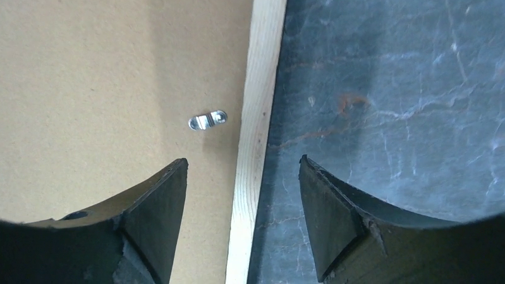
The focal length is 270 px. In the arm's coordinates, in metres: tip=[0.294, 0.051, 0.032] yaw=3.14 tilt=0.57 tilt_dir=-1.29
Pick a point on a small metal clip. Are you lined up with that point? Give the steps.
Small metal clip: at (203, 122)
Spot straight below the gripper: (247, 152)
Gap right in the picture ≈ -0.029 m
Gap up in the picture ≈ 0.016 m
Picture right, in the arm's axes = (cos(yaw), sin(yaw)) = (cos(3.14), sin(3.14)) = (-1.000, 0.002)
Picture up, in the arm's axes = (-sin(yaw), cos(yaw)) = (-0.002, -1.000)
Move = gap right × picture right + gap up × picture up = -0.029 × (-1.000, 0.002) + 0.016 × (-0.002, -1.000) = (0.029, -0.016) m
New position = tip + move = (0.294, 0.051) + (0.029, -0.016) = (0.323, 0.035) m
Distance to move = √(0.029² + (-0.016)²) = 0.033 m
Lined up (within 0.02 m)? 0.033 ≥ 0.02, so no
